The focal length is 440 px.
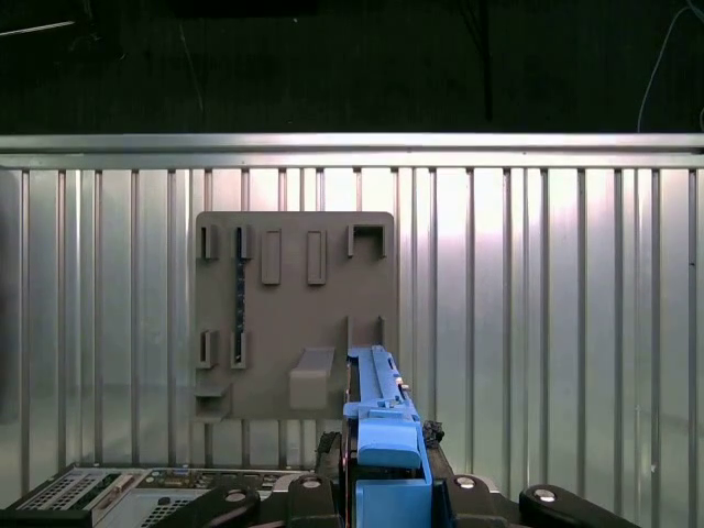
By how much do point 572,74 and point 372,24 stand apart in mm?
614

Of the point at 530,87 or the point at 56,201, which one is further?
the point at 530,87

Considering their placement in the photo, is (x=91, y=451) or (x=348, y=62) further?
(x=348, y=62)

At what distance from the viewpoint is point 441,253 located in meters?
0.46

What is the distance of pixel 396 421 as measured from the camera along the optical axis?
131 millimetres

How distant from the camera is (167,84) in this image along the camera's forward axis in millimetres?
1296

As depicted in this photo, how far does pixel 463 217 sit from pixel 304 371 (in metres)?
0.25

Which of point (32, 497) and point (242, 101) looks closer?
point (32, 497)

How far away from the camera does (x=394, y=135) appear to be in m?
0.46

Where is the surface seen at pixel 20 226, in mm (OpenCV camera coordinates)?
(-355, -46, 461)

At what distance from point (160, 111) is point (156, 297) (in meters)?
1.04

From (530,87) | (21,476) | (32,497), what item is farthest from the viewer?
(530,87)

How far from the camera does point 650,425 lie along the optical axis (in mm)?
457

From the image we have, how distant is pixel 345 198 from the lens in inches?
18.15

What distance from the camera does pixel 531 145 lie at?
1.508ft

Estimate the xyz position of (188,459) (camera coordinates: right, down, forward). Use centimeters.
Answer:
(-17.4, 20.2, 45.9)

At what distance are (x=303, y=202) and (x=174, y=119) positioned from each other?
1.04m

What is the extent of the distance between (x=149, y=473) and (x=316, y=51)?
1210 mm

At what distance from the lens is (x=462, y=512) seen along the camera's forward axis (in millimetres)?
92

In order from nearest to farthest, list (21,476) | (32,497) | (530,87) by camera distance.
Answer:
(32,497)
(21,476)
(530,87)

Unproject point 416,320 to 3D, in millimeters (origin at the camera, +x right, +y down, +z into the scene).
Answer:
(68, 55, 461)

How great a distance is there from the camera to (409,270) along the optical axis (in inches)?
18.15

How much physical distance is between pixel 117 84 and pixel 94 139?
1.03 metres
